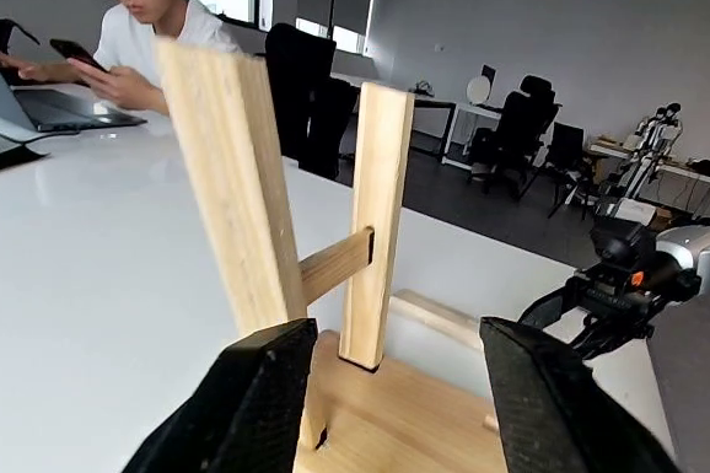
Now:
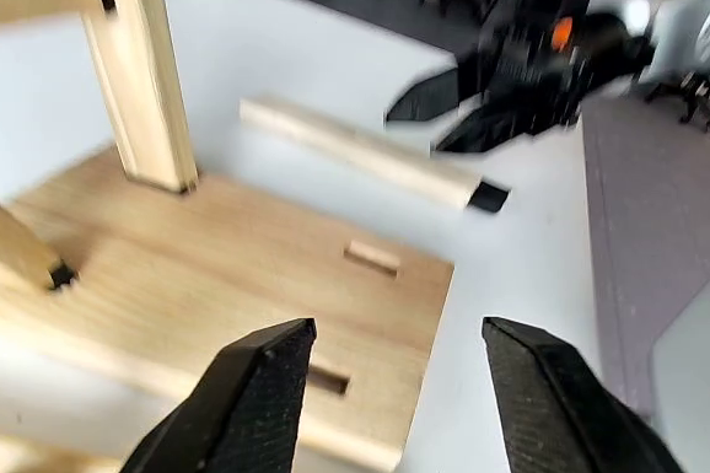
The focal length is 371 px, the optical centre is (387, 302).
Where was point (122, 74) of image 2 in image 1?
[358, 300]
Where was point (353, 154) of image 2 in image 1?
[464, 334]
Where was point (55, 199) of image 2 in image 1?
hidden
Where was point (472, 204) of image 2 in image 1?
hidden
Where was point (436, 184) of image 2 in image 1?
hidden
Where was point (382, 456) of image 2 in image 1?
out of view
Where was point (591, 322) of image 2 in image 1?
out of view
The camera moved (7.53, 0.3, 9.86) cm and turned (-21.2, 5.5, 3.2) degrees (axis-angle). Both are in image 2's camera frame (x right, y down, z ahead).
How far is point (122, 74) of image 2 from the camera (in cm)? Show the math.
Same point in image 1: (358, 300)
Lens distortion: small
Corrected for the turn = (358, 300) rotated by (21.2, -5.5, -3.2) degrees = (314, 158)
Disparity in x = 314 - 122 = 192 px
Pixels from centre = 314 - 387 = -73 px
Depth = (focal length · move right - pixels from centre · move ahead) / disparity = (371 · 7.53 - (-73) · 9.86) / 192 = (2793.63 - (-719.78)) / 192 = 3513.41 / 192 = 18.3 cm
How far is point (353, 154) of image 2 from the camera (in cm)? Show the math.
Same point in image 1: (464, 334)
Lens distortion: small
Corrected for the turn = (464, 334) rotated by (21.2, -5.5, -3.2) degrees = (427, 191)
Disparity in x = 427 - 353 = 74 px
Pixels from centre = 427 - 387 = 40 px
Depth = (focal length · move right - pixels from centre · move ahead) / disparity = (371 · 7.53 - 40 · 9.86) / 74 = (2793.63 - 394.4) / 74 = 2399.23 / 74 = 32.4 cm
